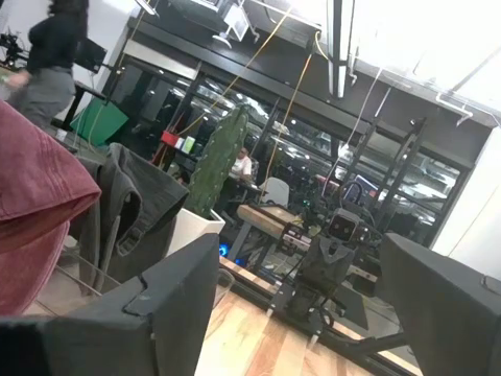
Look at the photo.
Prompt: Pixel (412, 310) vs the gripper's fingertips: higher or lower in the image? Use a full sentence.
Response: In the image, pixel (412, 310) appears lower than the gripper's fingertips.

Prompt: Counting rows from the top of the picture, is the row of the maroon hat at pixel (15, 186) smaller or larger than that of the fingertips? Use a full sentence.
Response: The row number is smaller for the maroon hat at pixel (15, 186).

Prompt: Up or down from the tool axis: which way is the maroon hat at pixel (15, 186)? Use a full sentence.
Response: In the gripper's own frame, pointing straight at the maroon hat at pixel (15, 186) requires the gripper to move down.

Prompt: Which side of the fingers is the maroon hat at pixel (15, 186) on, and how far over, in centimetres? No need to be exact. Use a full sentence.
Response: The lateral shift required before the jaws line up with the maroon hat at pixel (15, 186) is 25 cm to the left.

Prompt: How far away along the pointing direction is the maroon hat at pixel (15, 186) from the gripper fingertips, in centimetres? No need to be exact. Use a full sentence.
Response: In the gripper's forward direction, the gap from the tips to the maroon hat at pixel (15, 186) measures 20 cm.

